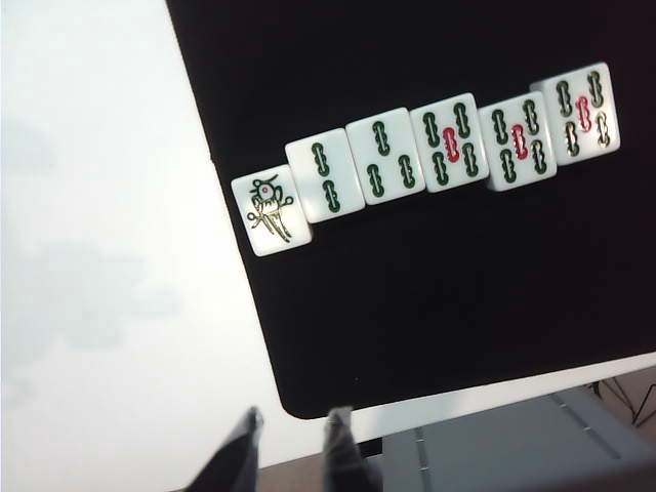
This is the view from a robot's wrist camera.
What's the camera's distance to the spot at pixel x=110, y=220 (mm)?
275 mm
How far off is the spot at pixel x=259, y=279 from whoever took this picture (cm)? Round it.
28 cm
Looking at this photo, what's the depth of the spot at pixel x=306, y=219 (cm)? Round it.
25 cm
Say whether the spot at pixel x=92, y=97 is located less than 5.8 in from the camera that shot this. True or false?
false
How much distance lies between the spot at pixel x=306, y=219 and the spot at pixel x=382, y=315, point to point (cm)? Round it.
8 cm
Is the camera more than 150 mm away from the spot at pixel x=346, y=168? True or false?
true
